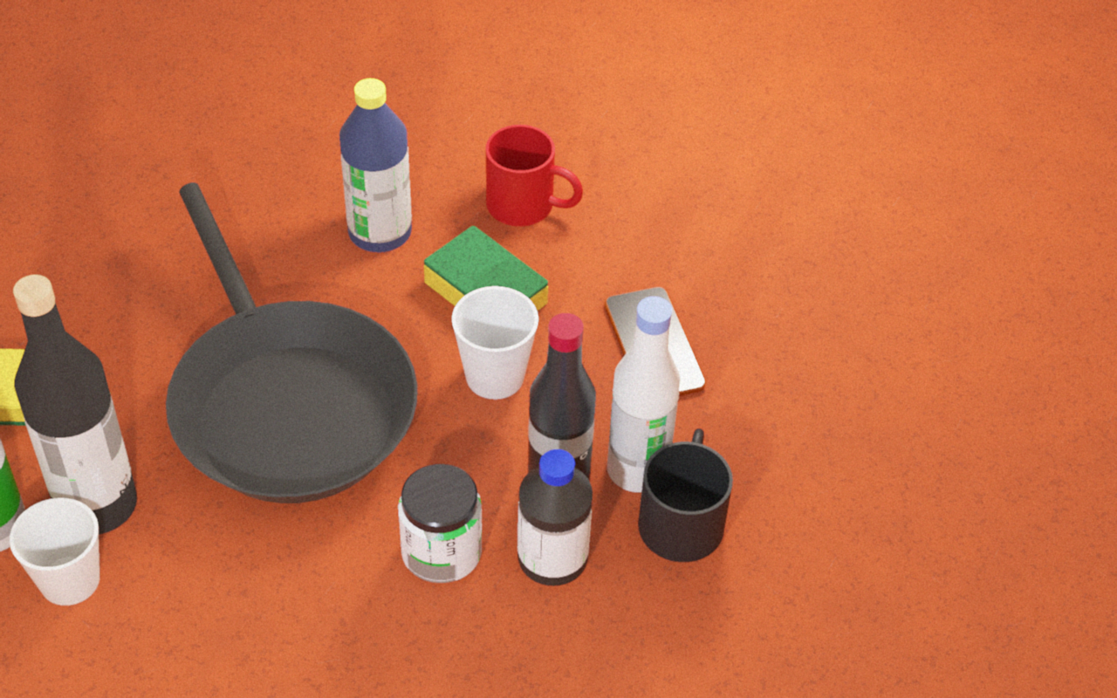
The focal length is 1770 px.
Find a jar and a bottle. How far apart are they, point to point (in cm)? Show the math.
Jar: at (440, 523), depth ≈ 154.5 cm
Bottle: at (71, 412), depth ≈ 150.2 cm
Gap in the image plane ≈ 32.6 cm
Depth gap = 154.5 − 150.2 = 4.3 cm
Straight-line distance = √(gap in the image plane² + depth gap²) = √(32.6² + 4.3²) = 32.9 cm
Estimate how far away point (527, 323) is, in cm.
173.5
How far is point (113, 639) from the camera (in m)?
1.57
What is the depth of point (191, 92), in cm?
203.0
